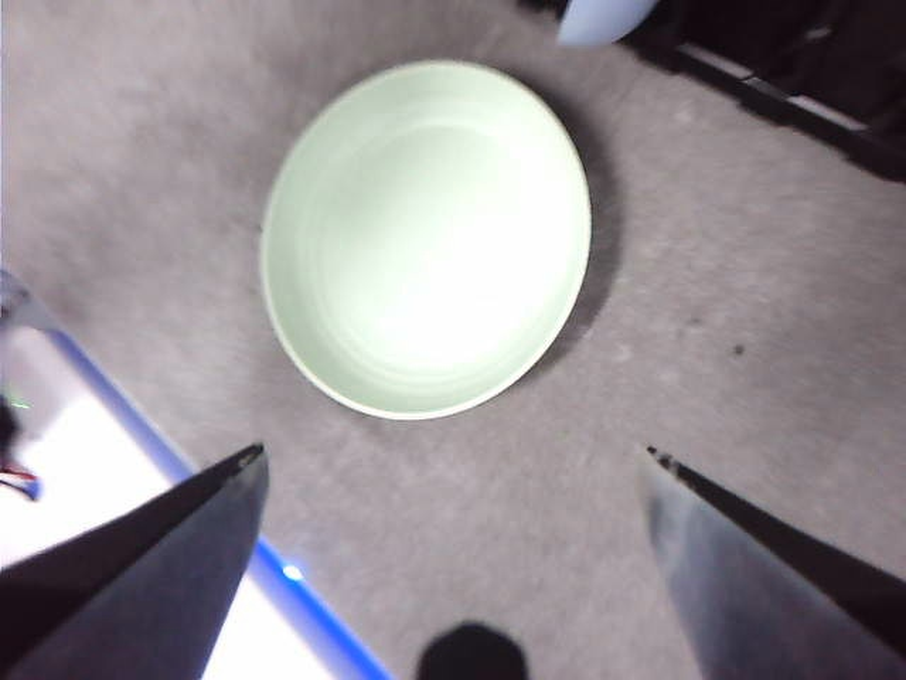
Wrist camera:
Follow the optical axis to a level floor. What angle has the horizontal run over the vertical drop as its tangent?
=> 22 deg
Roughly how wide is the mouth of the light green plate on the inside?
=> 18.7 centimetres
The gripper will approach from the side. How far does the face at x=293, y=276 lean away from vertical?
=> 50 deg
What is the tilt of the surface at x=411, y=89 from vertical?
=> 55 deg
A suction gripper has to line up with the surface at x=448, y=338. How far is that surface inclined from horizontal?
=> 1 deg
